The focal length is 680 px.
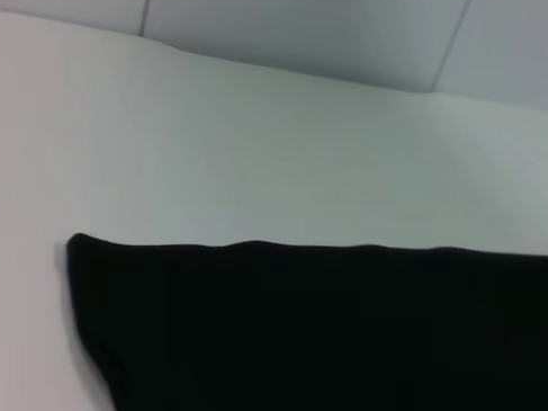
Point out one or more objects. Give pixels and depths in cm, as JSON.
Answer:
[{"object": "shirt", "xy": [379, 353], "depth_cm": 38.4}]

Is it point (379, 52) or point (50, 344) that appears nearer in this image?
point (50, 344)

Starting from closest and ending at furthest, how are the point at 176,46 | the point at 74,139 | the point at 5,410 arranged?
the point at 5,410, the point at 74,139, the point at 176,46

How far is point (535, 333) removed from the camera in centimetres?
44.0

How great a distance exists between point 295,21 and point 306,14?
0.049ft

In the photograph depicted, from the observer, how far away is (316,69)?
796 mm

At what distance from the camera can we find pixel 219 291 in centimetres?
39.4

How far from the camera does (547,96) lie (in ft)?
2.956

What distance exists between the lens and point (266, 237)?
461 millimetres

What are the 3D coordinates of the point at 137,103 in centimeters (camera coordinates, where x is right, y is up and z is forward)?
(-11.8, 8.9, 59.3)

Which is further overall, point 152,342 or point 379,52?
point 379,52

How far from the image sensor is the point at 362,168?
0.600 metres

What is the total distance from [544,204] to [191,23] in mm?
402

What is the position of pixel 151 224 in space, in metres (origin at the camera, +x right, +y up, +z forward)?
(-0.078, -0.012, 0.438)

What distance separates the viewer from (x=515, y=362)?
410 millimetres

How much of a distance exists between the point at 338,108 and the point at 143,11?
227 millimetres

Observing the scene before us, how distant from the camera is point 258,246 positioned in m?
0.445

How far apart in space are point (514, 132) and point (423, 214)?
1.014 feet
